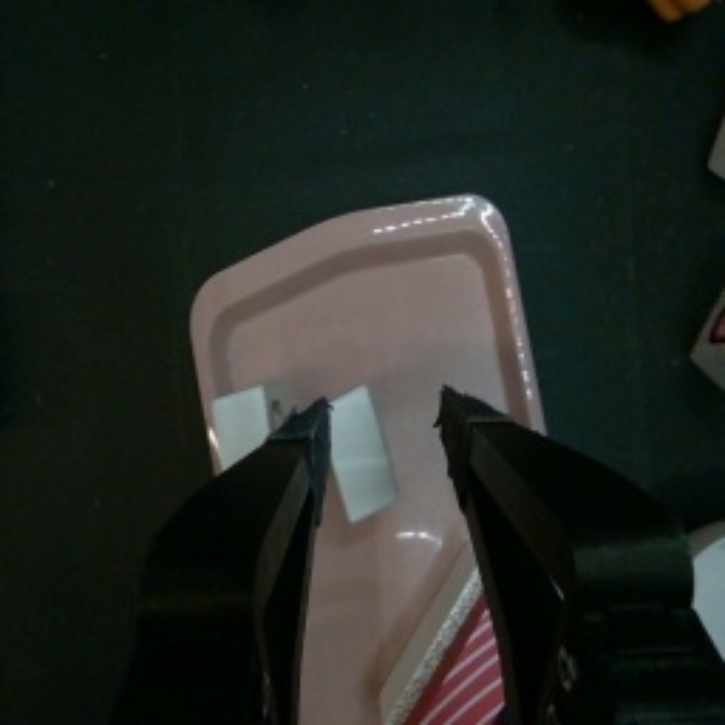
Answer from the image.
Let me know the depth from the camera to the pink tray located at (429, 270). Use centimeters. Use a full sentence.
The estimated depth of the pink tray located at (429, 270) from the camera is 22.3 cm.

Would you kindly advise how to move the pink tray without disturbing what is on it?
Keep it level and move it slowly so that nothing slides off.

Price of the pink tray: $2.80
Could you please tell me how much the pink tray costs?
$2.80

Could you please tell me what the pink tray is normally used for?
Holding or carrying items

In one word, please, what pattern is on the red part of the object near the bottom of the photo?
Stripes

